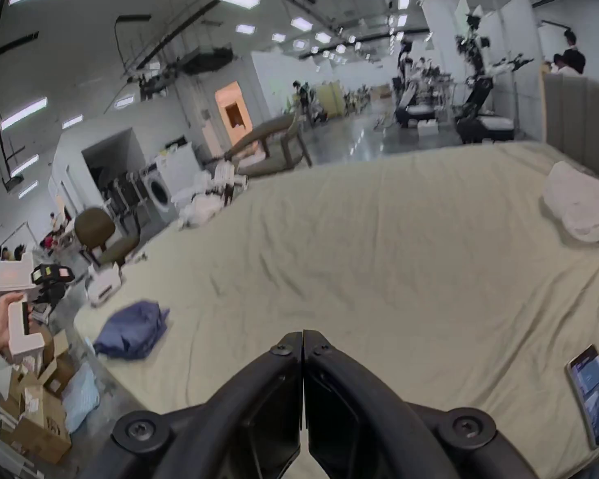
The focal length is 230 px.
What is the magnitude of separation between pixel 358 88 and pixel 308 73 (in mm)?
1702

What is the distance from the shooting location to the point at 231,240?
0.733 metres

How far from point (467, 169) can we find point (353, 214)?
0.462 metres

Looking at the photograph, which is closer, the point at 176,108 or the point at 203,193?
the point at 203,193

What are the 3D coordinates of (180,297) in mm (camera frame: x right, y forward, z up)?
(-317, 557, -156)

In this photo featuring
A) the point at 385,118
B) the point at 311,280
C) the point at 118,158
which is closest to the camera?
the point at 311,280

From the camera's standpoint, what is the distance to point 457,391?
203mm

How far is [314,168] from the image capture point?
1.119 m

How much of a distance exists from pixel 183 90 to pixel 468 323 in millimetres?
8909

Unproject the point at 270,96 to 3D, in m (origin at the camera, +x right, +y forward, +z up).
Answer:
(-0.945, 6.359, 4.479)

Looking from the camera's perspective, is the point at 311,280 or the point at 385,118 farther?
the point at 385,118

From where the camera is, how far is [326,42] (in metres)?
5.644

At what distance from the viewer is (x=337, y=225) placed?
60.7cm

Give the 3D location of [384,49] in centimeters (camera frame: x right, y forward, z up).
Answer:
(262.7, 533.8, 596.1)

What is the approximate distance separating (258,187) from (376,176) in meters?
0.617

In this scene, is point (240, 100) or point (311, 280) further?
point (240, 100)

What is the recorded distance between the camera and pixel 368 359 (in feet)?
0.961

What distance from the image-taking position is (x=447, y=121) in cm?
294.2

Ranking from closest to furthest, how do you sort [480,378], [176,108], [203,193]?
[480,378], [203,193], [176,108]

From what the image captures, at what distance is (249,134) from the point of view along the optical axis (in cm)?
191.4

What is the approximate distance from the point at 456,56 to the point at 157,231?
6824 mm

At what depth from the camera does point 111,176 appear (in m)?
5.790

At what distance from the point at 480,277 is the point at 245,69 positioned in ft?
26.564
